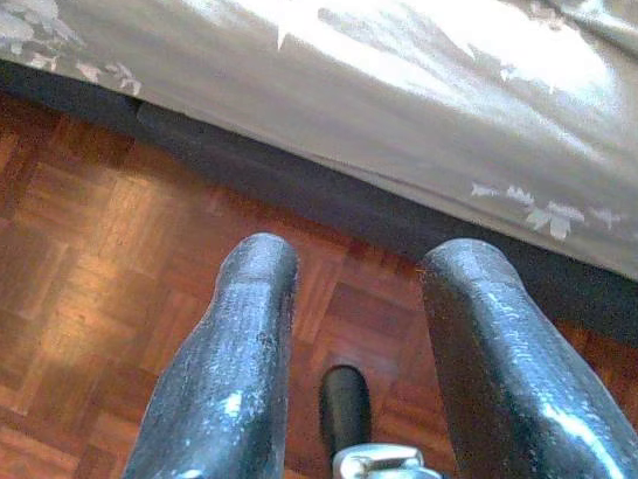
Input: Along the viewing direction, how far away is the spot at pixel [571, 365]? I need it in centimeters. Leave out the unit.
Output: 6.0
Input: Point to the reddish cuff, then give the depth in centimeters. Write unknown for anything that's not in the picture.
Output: unknown
